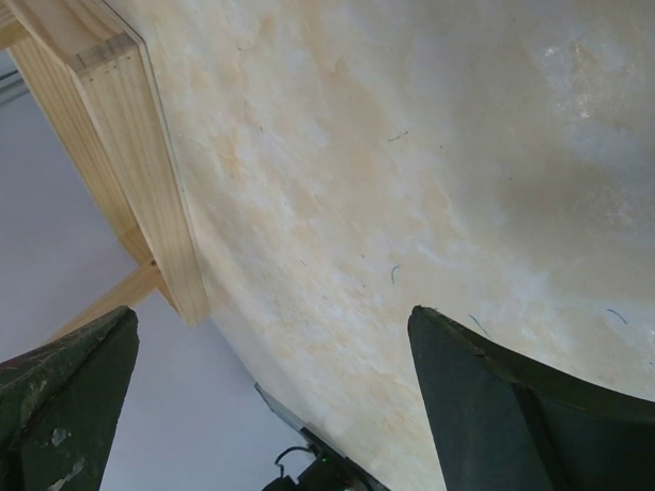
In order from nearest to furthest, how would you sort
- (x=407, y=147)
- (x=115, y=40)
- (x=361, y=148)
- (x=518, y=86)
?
(x=518, y=86)
(x=407, y=147)
(x=361, y=148)
(x=115, y=40)

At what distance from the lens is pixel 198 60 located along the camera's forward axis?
26.5 cm

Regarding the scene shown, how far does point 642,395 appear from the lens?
0.167 metres

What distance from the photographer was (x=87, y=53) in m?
0.296

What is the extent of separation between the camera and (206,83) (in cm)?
27.6

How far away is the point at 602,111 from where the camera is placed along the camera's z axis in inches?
4.68

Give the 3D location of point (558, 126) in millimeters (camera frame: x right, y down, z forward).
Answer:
(62, -32, 129)

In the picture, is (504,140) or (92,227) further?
(92,227)

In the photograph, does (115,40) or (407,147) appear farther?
(115,40)

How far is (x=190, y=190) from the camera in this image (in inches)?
17.35

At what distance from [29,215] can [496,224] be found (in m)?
0.826

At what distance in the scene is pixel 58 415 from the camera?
0.292ft

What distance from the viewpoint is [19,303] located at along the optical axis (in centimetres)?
75.0

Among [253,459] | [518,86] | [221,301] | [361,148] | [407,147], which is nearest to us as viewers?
[518,86]

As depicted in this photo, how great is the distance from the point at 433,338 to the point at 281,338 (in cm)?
41.9

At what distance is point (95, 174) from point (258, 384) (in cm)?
52.1

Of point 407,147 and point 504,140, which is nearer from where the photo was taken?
point 504,140

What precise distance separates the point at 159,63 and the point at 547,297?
280 millimetres

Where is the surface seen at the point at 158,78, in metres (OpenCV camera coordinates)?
(-0.123, -0.122, 0.328)

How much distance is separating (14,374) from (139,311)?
0.842m

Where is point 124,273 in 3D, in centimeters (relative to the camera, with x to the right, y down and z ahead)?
(-38.4, 5.4, 84.2)

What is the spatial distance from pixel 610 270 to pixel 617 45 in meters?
0.067

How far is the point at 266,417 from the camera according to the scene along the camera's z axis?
3.292 feet
